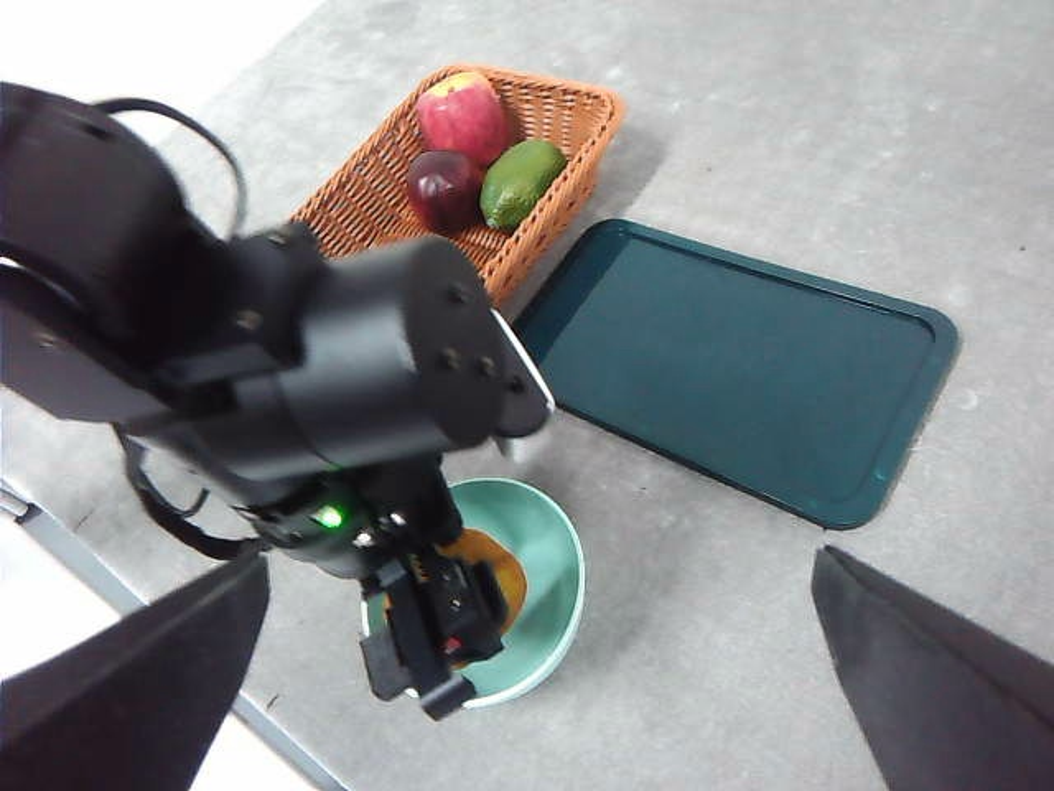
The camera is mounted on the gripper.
### what sideways direction should the dark green flat plate at pixel <740, 371> move in to be centred in the image horizontally?
left

### I need the dark green flat plate at pixel <740, 371> at the green fruit at pixel <521, 180>. Do I move it left or right in the picture?
left

### If the robot picked up the dark red-purple fruit at pixel <443, 187>, which horizontal direction would it need to carry it to reach the dark green flat plate at pixel <740, 371>?
right

### left or right: which way does the dark green flat plate at pixel <740, 371> go to reach the red apple?
left

